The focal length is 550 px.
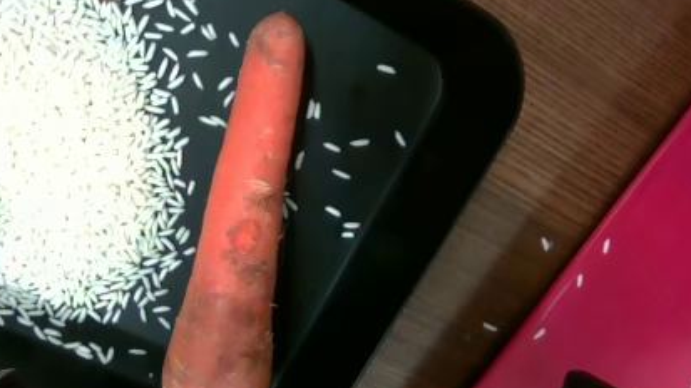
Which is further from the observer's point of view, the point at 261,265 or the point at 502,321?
the point at 502,321

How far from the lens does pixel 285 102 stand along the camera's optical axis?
6.95 inches

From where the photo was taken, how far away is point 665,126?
224 mm

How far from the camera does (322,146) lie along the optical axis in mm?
200

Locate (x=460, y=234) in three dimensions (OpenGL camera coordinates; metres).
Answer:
(0.045, -0.016, -0.220)

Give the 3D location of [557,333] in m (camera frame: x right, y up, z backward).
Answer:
(0.090, -0.060, -0.239)

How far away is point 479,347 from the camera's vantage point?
0.235m

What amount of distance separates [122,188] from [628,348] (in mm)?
223

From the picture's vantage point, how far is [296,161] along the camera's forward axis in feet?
0.656

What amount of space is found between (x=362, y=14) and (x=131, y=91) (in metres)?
0.084

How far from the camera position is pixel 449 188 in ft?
0.632

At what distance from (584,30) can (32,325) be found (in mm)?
236

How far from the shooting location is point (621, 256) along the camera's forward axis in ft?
0.766

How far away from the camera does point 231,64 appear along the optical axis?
0.187 meters

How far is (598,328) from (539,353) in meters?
0.027

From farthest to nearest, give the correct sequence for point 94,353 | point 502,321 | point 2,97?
point 502,321 > point 94,353 > point 2,97

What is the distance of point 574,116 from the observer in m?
0.216

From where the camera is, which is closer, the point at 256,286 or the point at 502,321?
the point at 256,286

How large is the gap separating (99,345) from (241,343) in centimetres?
6.6

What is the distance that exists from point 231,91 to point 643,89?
0.156m

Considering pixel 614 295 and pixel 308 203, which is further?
pixel 614 295

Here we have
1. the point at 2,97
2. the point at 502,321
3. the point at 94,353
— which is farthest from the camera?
the point at 502,321

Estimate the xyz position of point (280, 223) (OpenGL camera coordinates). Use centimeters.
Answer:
(-2.4, -1.1, -19.3)
